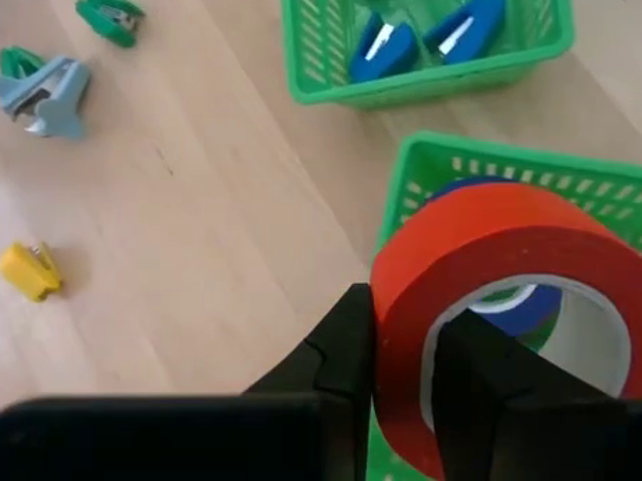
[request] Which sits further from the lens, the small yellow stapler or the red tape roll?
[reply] The small yellow stapler.
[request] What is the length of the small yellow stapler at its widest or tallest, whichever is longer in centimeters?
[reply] ~3.8 centimetres.
